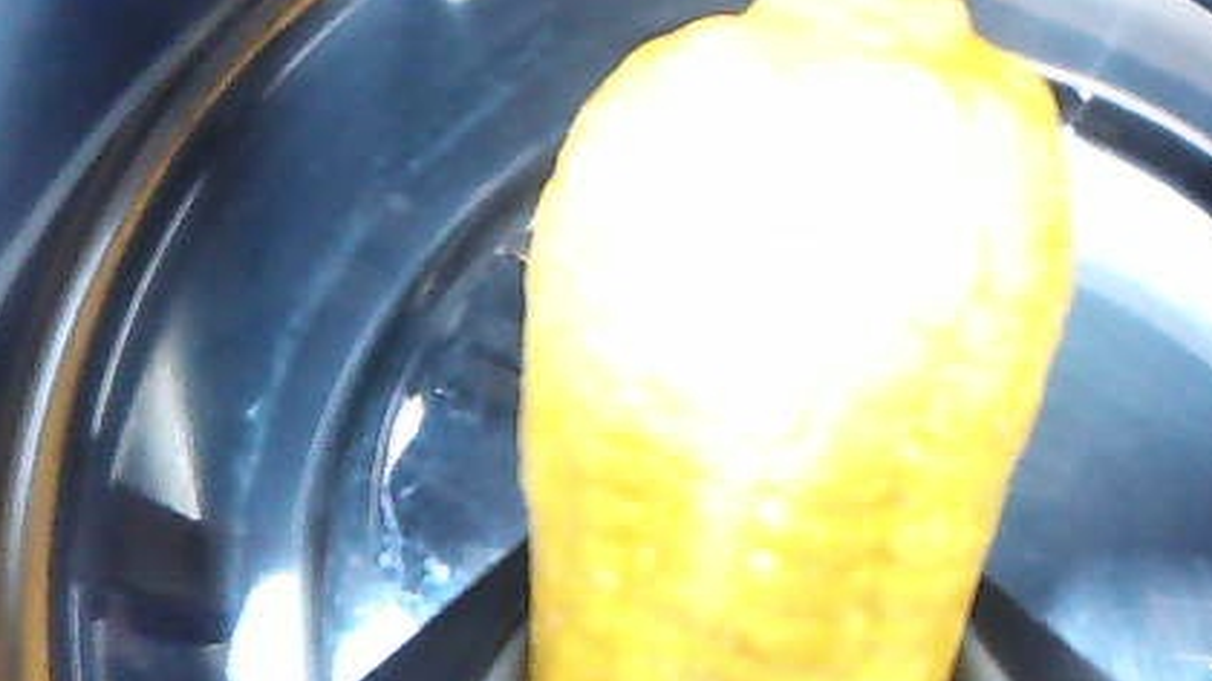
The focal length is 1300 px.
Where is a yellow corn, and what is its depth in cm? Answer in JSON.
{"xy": [786, 491], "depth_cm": 8.8}
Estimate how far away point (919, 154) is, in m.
0.09
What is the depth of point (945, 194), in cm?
8.6
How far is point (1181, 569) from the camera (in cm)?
18.5
